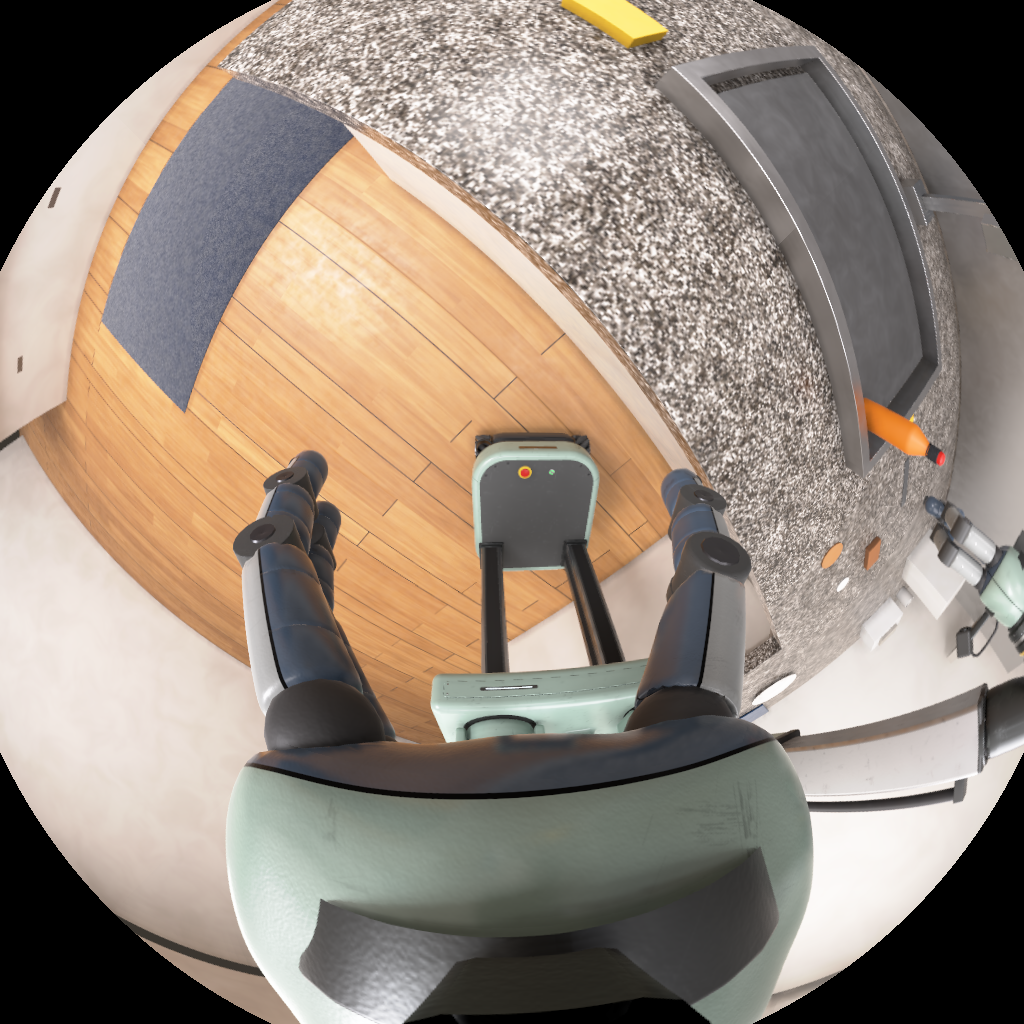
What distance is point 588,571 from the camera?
49.28 inches

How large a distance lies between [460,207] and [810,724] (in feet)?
9.008

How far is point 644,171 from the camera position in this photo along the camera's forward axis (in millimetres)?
246

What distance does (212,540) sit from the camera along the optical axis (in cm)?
159.0

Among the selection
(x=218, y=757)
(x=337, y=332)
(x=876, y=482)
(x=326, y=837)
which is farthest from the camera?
(x=218, y=757)

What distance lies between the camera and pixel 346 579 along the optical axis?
5.898ft

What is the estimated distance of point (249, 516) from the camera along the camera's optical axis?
1.522 m

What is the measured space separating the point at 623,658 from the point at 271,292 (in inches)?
74.55

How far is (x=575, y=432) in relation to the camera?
1416mm

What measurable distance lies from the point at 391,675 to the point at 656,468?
94.43 inches

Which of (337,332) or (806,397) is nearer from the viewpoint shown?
(806,397)

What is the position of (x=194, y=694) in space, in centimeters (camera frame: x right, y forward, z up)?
(-281.7, 176.1, -161.9)

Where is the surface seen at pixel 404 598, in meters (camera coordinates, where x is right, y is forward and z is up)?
(-0.633, 1.898, -0.510)

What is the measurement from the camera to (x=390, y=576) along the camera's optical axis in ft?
5.898

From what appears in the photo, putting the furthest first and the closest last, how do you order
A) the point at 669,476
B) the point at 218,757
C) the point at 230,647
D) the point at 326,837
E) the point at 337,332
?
the point at 230,647, the point at 218,757, the point at 337,332, the point at 669,476, the point at 326,837

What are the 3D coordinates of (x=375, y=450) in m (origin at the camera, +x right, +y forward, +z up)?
(-0.598, 1.397, 0.269)

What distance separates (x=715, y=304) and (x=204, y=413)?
202.5cm

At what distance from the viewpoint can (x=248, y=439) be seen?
4.235 ft

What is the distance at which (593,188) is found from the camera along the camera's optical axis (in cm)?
26.6

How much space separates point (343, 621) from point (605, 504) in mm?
1798

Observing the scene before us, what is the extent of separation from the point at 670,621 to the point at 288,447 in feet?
5.591

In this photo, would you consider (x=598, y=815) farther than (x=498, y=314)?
No
